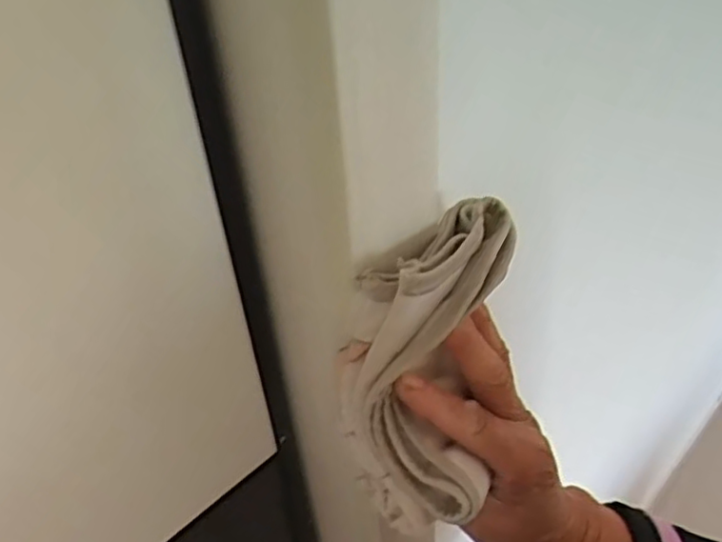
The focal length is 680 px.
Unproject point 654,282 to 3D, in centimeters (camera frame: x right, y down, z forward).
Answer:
(75.9, 3.0, 175.5)

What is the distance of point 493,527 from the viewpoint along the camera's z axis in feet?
1.100

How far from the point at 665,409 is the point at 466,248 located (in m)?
2.038

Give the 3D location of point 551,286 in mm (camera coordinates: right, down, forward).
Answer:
(503, 40, 1801)

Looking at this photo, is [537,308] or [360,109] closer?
[360,109]

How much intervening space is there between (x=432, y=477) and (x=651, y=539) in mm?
166

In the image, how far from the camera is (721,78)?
1047mm

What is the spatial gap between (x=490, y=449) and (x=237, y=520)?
0.163 m

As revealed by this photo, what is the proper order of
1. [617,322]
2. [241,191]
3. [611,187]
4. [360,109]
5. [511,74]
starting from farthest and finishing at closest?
[617,322] → [611,187] → [511,74] → [241,191] → [360,109]

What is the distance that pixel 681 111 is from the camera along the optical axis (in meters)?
1.169

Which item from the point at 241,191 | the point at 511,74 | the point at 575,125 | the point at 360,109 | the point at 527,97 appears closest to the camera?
the point at 360,109

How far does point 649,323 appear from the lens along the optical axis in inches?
72.37

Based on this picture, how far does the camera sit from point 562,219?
1.583 meters

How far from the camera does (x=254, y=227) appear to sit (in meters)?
0.301

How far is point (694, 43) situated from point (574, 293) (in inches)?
38.37

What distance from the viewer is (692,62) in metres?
0.993

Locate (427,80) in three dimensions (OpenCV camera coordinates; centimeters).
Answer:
(2.4, -6.9, 24.8)

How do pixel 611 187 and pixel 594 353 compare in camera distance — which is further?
pixel 594 353

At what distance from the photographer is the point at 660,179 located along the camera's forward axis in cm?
142.3

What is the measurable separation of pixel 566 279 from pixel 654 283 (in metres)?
0.224

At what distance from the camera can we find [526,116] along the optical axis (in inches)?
45.37

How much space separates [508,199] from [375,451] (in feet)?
3.969

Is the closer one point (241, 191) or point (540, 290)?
point (241, 191)
